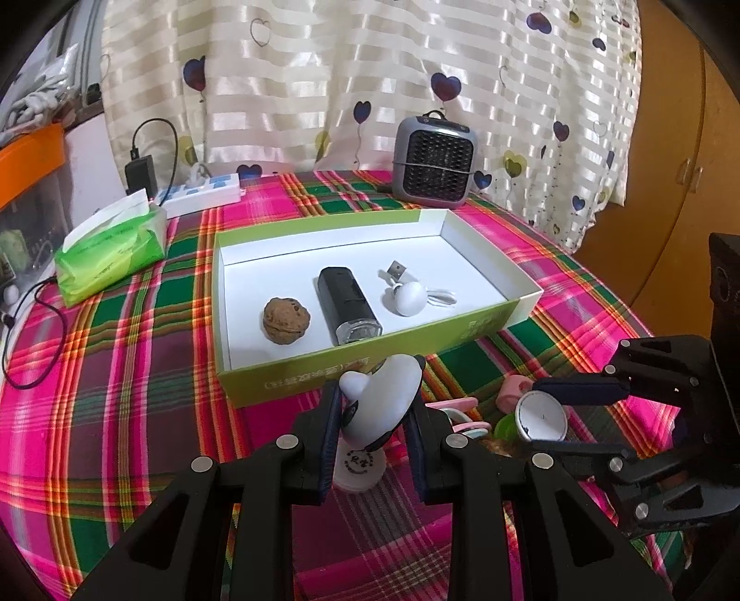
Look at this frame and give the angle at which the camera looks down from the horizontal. 40 deg
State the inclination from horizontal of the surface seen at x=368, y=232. 86 deg
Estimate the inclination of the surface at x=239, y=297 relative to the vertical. 89 deg
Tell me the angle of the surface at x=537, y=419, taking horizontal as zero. 5 deg
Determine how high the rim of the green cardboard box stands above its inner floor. 3 centimeters
